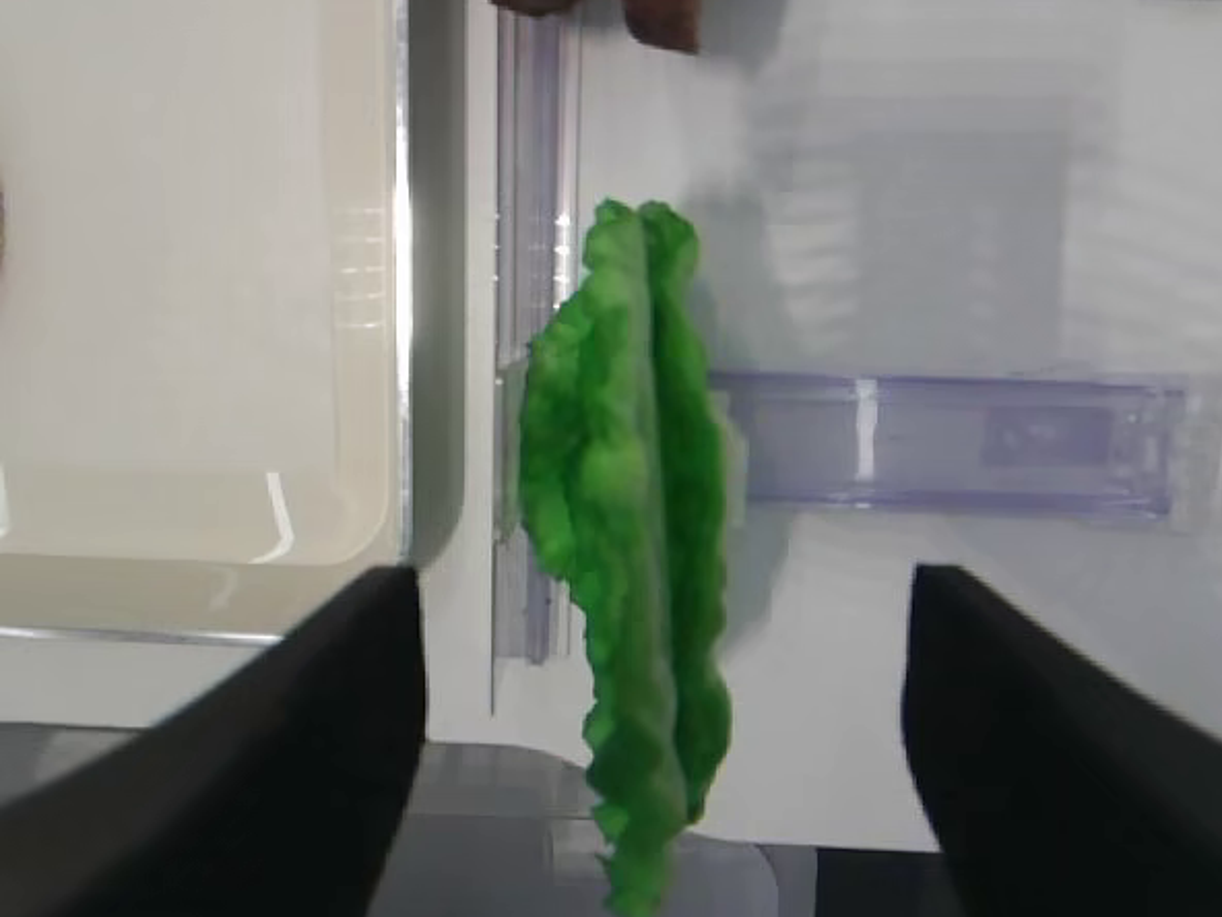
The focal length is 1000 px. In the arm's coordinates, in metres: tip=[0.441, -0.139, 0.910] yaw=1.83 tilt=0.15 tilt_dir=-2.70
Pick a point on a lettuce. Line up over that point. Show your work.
Lettuce: pixel (630, 581)
Where the gripper would land: (663, 615)
Gap right in the picture ~ -0.004 m
Gap up in the picture ~ 0.005 m
Picture right, in the arm's axes = (cos(yaw), sin(yaw)) = (cos(1.83), sin(1.83)) = (-0.256, 0.967)
Picture up, in the arm's axes = (-sin(yaw), cos(yaw)) = (-0.967, -0.256)
Move = gap right * picture right + gap up * picture up = -0.004 * (-0.256, 0.967) + 0.005 * (-0.967, -0.256) = (-0.004, -0.005) m
Goal = tip + move = (0.441, -0.139) + (-0.004, -0.005) = (0.437, -0.144) m
Distance to move = sqrt((-0.004)**2 + (-0.005)**2) = 0.006 m
Lined up before moving (within 0.02 m)? 0.006 < 0.02, so yes
